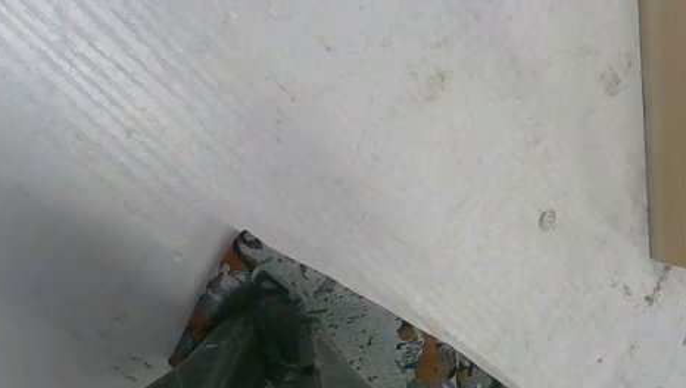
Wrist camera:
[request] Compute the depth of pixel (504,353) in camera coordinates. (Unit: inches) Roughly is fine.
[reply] It's 8 inches away.
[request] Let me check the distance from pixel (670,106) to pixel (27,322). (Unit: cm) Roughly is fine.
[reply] 19 centimetres or so.
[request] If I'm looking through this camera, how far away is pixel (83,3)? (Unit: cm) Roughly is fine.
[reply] Approximately 13 centimetres.
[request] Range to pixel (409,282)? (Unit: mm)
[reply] 175 millimetres or so.
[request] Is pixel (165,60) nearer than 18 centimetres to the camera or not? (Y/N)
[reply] Y
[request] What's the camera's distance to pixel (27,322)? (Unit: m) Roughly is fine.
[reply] 0.13 metres, roughly.
